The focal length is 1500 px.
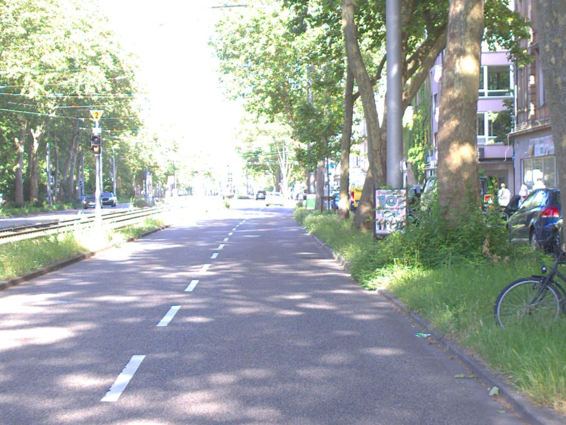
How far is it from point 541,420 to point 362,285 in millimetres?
14772

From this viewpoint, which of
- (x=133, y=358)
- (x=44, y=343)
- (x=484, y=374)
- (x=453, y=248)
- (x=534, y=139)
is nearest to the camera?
(x=484, y=374)

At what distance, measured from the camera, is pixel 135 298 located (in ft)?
70.8

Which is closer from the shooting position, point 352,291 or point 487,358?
point 487,358

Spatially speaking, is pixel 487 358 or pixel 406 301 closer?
pixel 487 358

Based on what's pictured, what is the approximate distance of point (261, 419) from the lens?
10206mm

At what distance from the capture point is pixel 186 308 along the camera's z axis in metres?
19.5

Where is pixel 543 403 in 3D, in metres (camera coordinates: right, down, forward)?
(1.74, 1.27, 9.98)

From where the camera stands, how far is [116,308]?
19.6 meters

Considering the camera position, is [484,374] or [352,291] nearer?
[484,374]

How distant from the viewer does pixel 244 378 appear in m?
12.3

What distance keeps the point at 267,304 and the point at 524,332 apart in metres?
7.60

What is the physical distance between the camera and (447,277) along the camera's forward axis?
19.7m

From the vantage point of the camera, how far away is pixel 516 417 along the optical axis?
10.3 m

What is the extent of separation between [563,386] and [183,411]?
103 inches

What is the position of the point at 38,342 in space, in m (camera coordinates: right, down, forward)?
(-2.49, 1.32, 15.19)

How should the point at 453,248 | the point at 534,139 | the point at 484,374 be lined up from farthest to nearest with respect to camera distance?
the point at 534,139
the point at 453,248
the point at 484,374

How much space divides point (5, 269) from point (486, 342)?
13.7 metres

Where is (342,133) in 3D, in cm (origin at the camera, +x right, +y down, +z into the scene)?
(275, -360, 6888)

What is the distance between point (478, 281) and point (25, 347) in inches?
270

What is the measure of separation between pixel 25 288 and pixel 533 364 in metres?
13.9

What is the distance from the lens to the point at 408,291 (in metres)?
20.3

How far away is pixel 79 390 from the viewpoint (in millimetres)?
11581
